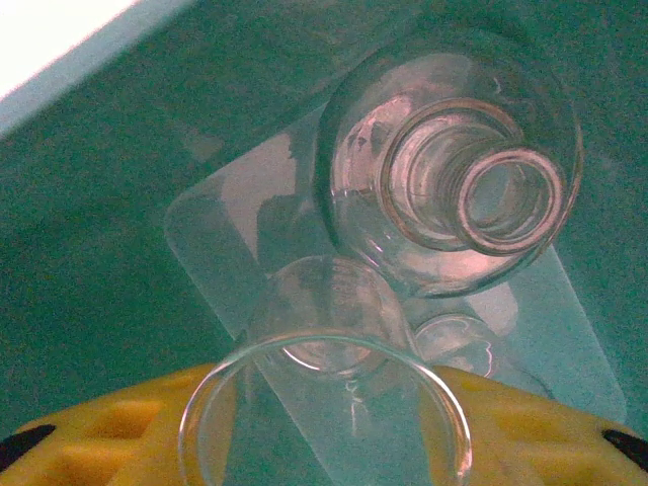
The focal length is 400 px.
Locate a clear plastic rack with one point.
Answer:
[232,234]

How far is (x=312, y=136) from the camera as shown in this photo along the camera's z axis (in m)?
0.160

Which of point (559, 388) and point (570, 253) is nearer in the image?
point (570, 253)

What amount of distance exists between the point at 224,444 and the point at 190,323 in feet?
0.328

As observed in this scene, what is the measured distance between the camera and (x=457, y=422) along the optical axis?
70 mm

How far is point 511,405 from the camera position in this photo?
0.071 meters

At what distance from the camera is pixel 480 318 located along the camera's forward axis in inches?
6.94

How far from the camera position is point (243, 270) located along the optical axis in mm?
174

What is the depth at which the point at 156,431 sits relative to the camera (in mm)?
63

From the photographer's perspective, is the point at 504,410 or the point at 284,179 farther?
the point at 284,179

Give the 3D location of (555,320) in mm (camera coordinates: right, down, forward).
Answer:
(104, 34, 176)

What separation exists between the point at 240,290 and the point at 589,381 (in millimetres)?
167

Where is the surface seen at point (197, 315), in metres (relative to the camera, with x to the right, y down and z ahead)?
(-0.056, 0.033, 0.180)

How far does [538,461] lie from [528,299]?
131 millimetres

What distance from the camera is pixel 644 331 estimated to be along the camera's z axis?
15.1cm

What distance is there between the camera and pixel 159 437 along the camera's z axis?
61mm

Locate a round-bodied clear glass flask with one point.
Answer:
(451,177)

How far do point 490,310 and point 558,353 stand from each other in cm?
3.9

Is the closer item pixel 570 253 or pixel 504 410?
pixel 504 410
